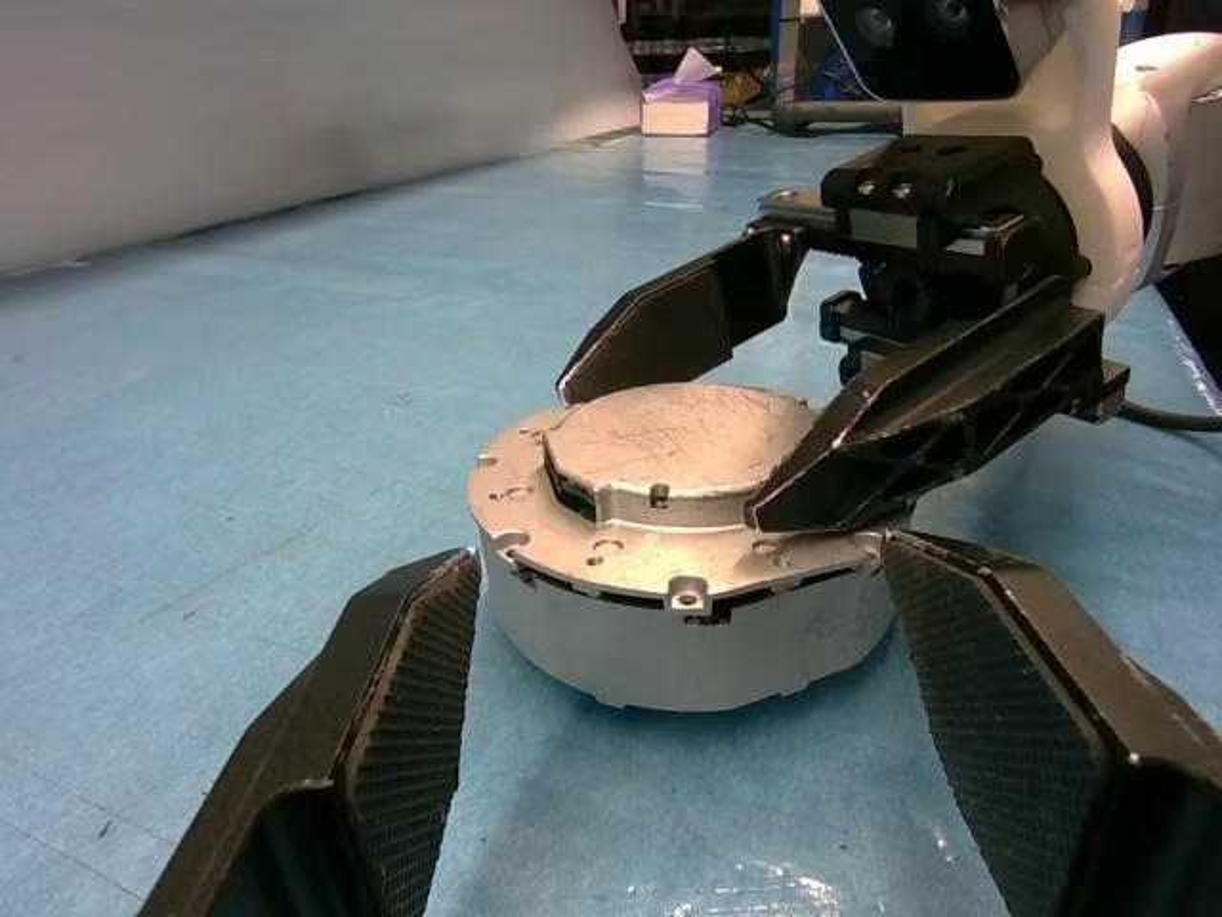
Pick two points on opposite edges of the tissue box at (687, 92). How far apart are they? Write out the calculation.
Real span ≈ 10.3 cm
Edge pixels: (644, 92), (720, 92)
Span in the image = 720 - 644 = 76 px
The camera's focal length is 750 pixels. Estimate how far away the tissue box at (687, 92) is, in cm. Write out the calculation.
Depth = focal length · real span / span in the image = 750 · 10.3 / 76 = 101.6 cm
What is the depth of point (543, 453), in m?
0.17
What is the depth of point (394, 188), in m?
0.70
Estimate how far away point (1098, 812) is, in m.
0.06
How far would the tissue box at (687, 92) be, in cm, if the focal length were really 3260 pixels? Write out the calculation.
Depth = focal length · real span / span in the image = 3260 · 10.3 / 76 = 441.8 cm
